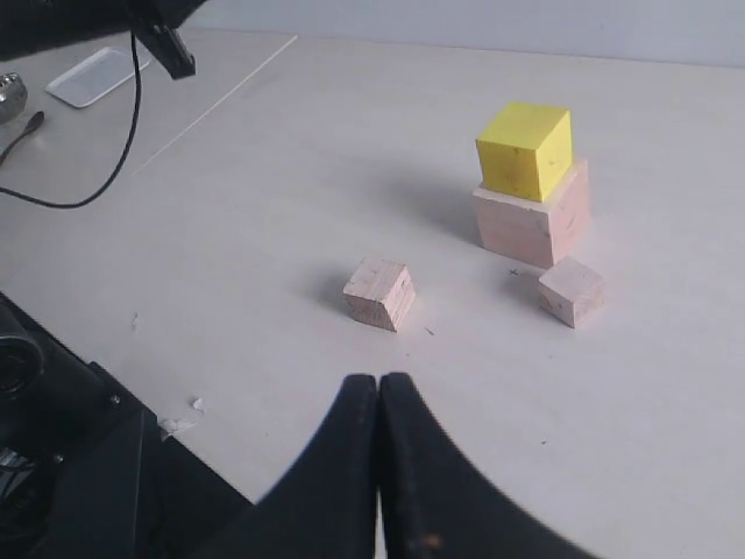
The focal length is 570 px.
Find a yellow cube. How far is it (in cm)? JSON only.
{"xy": [524, 146], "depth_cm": 49.0}
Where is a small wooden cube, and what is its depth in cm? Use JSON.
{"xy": [378, 291], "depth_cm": 55.2}
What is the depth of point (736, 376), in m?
0.446
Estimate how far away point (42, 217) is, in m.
0.966
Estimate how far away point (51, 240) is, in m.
0.904
